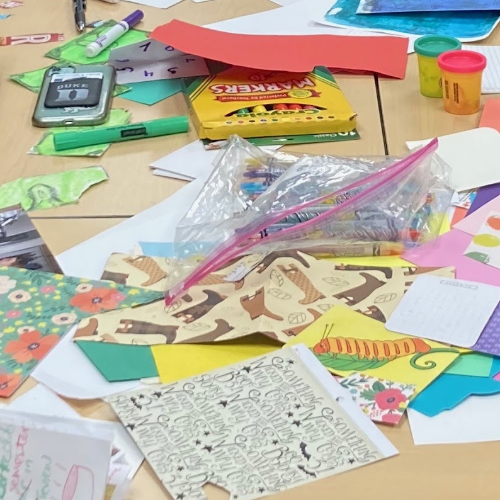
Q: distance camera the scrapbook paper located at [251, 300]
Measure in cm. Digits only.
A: 143.3
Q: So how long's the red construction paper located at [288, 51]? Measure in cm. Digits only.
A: 25.8
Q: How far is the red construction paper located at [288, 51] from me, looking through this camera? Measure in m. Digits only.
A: 1.797
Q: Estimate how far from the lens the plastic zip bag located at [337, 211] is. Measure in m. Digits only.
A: 1.511
